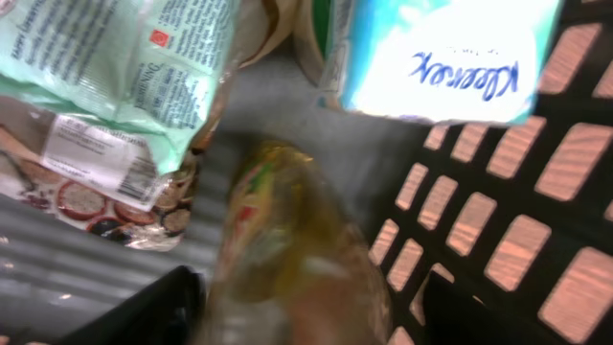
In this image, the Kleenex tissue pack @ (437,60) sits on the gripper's right.
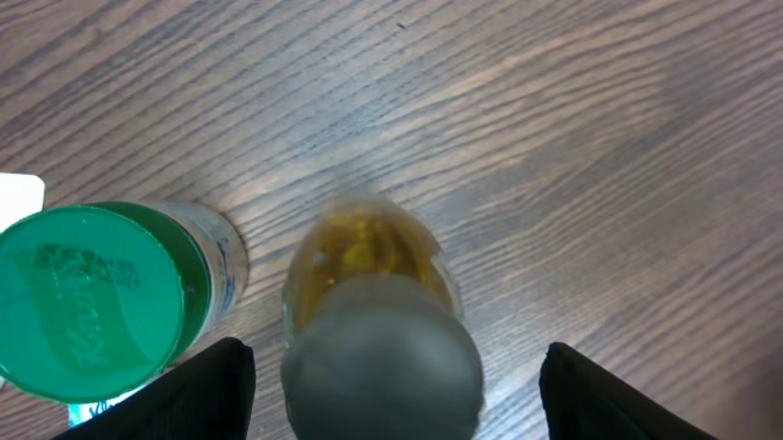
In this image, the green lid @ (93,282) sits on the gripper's left.
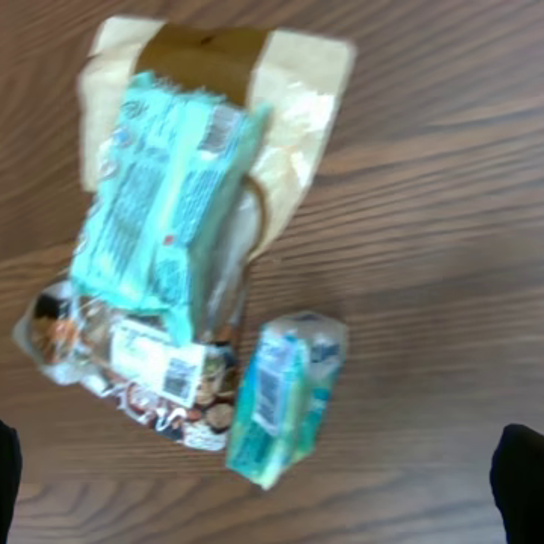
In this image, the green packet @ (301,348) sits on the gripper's right.
